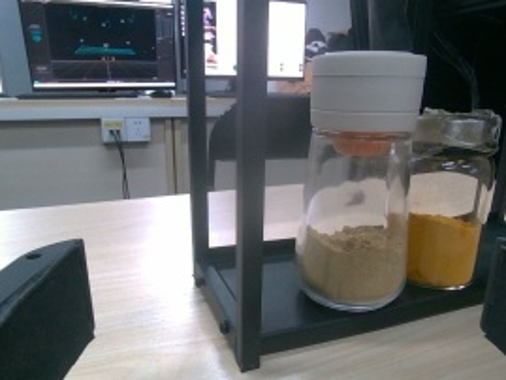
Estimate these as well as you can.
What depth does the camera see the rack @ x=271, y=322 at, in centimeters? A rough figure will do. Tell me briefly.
Relative to the camera, the rack @ x=271, y=322 sits at a depth of 26 centimeters.
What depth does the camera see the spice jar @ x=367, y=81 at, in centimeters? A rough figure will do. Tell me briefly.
Relative to the camera, the spice jar @ x=367, y=81 sits at a depth of 21 centimeters.
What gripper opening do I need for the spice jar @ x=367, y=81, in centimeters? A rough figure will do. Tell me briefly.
The width of the spice jar @ x=367, y=81 is 6 centimeters.
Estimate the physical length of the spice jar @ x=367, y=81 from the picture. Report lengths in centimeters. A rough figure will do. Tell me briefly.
At full length, the spice jar @ x=367, y=81 measures close to 15 centimeters.
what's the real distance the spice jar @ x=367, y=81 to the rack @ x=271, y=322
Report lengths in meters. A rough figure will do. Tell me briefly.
The 3D distance between the spice jar @ x=367, y=81 and the rack @ x=271, y=322 comes to 0.15 meters.
